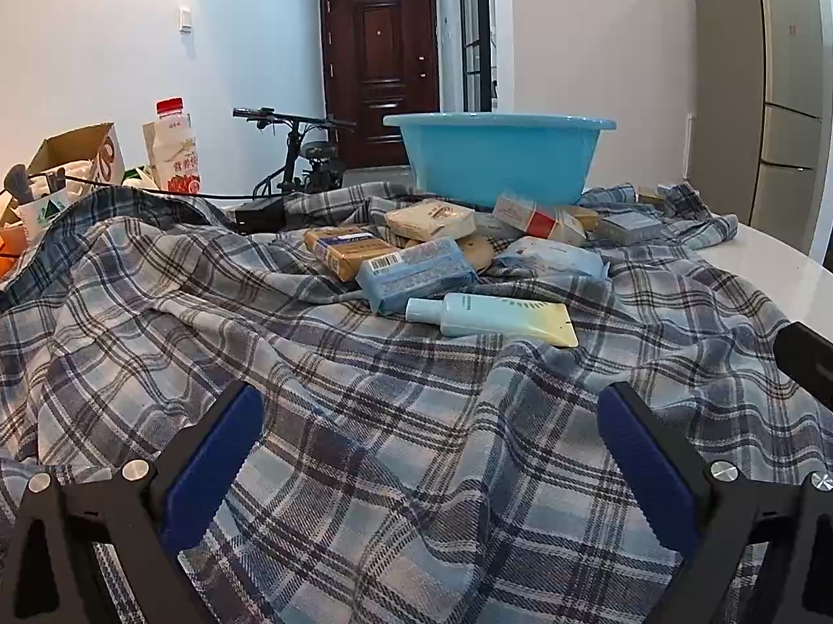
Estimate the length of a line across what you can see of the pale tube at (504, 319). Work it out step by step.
True size ~ 11.2 cm
Edges: (405, 311), (572, 325)
Size in the image = sqrt((572 - 405)**2 + (325 - 311)**2) = 168 px
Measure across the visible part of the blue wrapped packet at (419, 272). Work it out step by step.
True size ~ 7.9 cm
Edges: (365, 296), (464, 254)
Size in the image = sqrt((464 - 365)**2 + (296 - 254)**2) = 108 px
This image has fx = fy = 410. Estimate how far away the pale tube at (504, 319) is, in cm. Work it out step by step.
Depth = focal length * true size / size in the image = 410 * 11.2 / 168 = 27.3 cm
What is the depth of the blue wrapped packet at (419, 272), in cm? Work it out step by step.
Depth = focal length * true size / size in the image = 410 * 7.9 / 108 = 30.0 cm
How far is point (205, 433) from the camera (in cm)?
7.5
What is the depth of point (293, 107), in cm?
263.2
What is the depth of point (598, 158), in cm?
165.0
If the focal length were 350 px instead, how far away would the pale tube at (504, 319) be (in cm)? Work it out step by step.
Depth = focal length * true size / size in the image = 350 * 11.2 / 168 = 23.3 cm
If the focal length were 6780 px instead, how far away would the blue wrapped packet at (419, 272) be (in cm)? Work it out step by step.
Depth = focal length * true size / size in the image = 6780 * 7.9 / 108 = 495.9 cm
